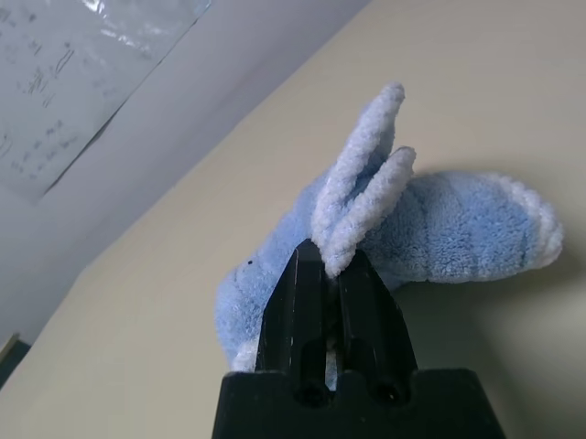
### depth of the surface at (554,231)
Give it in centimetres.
10 centimetres

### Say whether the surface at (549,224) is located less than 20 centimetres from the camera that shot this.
yes

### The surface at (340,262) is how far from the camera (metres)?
0.10 metres

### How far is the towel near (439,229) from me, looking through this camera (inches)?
4 inches

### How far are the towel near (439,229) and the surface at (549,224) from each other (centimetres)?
3 centimetres

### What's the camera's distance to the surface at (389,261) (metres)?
0.12 metres

